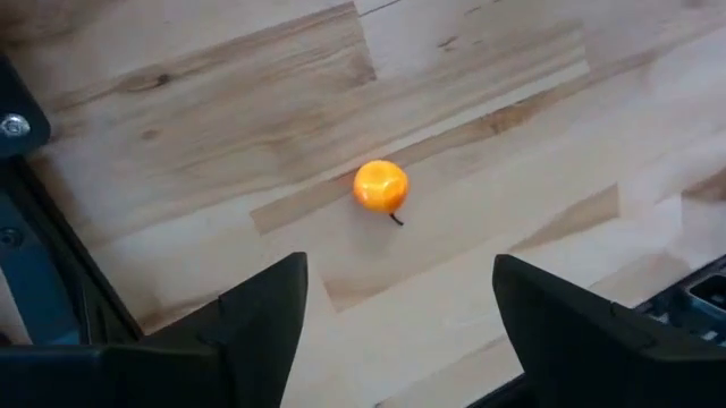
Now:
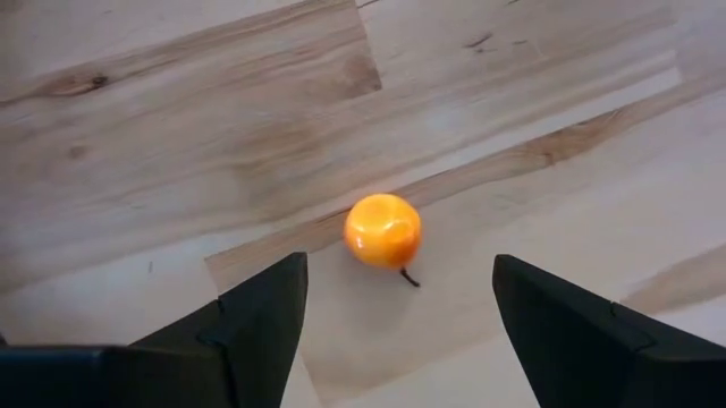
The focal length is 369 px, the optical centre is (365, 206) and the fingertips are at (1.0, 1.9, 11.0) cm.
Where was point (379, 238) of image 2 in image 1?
[380, 193]
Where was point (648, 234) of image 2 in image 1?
[562, 180]
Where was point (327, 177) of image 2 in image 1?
[339, 147]
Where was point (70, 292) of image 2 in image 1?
[150, 241]
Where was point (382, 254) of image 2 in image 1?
[382, 204]
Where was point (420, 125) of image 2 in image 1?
[406, 106]
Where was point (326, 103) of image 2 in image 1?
[336, 92]
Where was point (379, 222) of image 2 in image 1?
[379, 182]
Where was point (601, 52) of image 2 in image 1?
[535, 48]
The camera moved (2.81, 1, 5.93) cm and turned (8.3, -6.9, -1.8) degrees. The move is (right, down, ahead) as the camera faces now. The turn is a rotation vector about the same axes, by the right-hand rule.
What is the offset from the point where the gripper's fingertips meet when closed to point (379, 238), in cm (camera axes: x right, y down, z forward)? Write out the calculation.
Same point in image 1: (380, 193)
Lens distortion: small
Without the rotation = (380, 193) rotated by (-8.3, 6.9, 1.8) degrees = (425, 248)
Disparity in x = 425 - 379 = 46 px
Pixels from centre = 425 - 365 = 60 px
Depth = (focal length · move right - pixels from centre · move ahead) / disparity = (369 · 2.81 - 60 · 5.93) / 46 = (1036.89 - 355.8) / 46 = 681.09 / 46 = 14.8 cm
Right of the camera = (x - centre x) · depth / focal length = (379 - 365) · 14.8 / 369 = 0.6 cm
Down from the camera = (y - centre y) · depth / focal length = (238 - 206) · 14.8 / 369 = 1.3 cm
Offset = (right, down, depth) - fingertips = (0.6, 1.3, 14.8) - (1.0, 1.9, 11.0) = (-0.4, -0.6, 3.8) cm
Would the fingertips close on that exact spot? no
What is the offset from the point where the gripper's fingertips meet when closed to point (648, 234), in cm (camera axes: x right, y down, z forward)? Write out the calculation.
Same point in image 1: (562, 180)
Lens distortion: small
Without the rotation = (562, 180) rotated by (-8.3, 6.9, 1.8) degrees = (624, 241)
Disparity in x = 624 - 648 = -24 px
Pixels from centre = 624 - 365 = 259 px
Depth = (focal length · move right - pixels from centre · move ahead) / disparity = (369 · 2.81 - 259 · 5.93) / (-24) = (1036.89 - 1535.87) / (-24) = -498.98 / (-24) = 20.8 cm
Right of the camera ≈ 16.2 cm
Down from the camera ≈ 1.6 cm
Offset = (right, down, depth) - fingertips = (16.2, 1.6, 20.8) - (1.0, 1.9, 11.0) = (15.2, -0.3, 9.8) cm
Would the fingertips close on that exact spot? no
